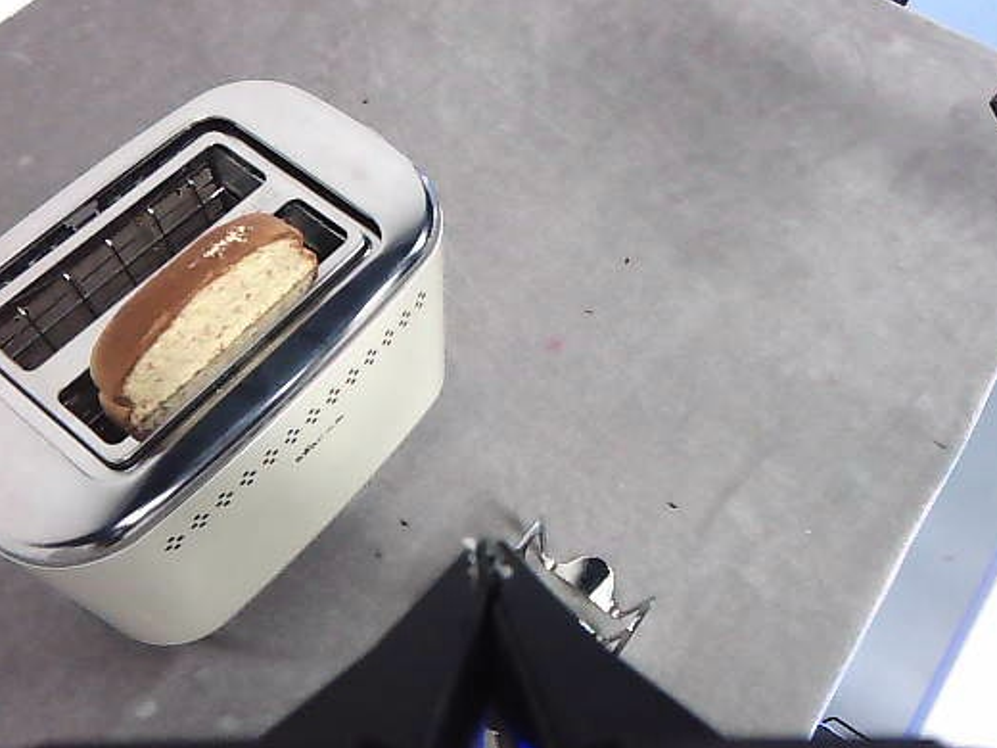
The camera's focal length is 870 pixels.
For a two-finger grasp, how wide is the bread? Best guess: 44 mm.
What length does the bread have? I make the bread about 109 mm.
